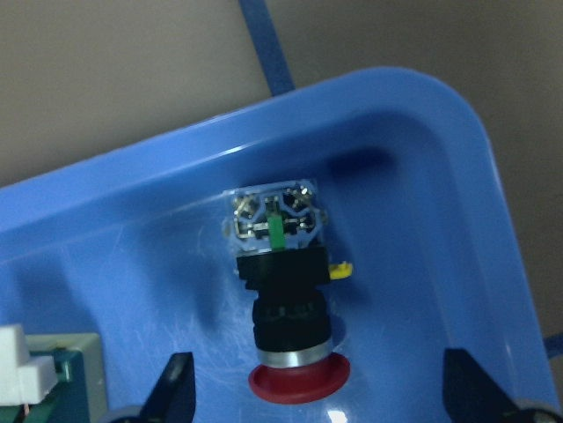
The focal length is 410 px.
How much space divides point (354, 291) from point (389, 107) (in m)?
0.077

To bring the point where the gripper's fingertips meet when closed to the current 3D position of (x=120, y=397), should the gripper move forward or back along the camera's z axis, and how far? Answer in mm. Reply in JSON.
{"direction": "forward", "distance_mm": 21}

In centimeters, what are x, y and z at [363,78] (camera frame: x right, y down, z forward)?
(2.6, -4.5, 13.8)

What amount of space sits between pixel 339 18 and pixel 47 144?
0.433 ft

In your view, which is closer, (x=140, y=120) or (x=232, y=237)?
(x=232, y=237)

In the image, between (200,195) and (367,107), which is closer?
(367,107)

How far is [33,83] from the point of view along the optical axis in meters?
0.168

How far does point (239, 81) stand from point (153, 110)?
3.8 centimetres

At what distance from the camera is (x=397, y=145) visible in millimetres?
153

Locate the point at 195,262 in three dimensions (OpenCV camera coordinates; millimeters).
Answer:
(-38, 22, 173)

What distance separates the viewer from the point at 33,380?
5.48 inches

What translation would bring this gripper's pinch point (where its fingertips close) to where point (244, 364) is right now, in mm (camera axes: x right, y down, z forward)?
(-29, 8, 17)

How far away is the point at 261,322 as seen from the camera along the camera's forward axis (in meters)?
0.143

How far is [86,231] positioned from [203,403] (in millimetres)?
90

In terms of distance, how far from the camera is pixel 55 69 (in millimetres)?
167

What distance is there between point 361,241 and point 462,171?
0.049m

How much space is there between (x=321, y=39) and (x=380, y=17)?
25 mm

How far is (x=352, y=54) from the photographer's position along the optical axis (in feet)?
0.539

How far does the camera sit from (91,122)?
169 millimetres

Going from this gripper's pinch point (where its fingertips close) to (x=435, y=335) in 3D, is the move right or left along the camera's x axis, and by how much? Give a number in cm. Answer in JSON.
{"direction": "right", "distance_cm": 5.2}

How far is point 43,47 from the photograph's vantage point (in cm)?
16.6

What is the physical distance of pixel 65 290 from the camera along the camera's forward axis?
0.577 feet

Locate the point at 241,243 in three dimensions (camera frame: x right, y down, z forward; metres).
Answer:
(-0.016, 0.012, 0.144)

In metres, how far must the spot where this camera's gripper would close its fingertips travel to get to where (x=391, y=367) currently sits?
0.038

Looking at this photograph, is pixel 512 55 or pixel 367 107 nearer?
pixel 367 107
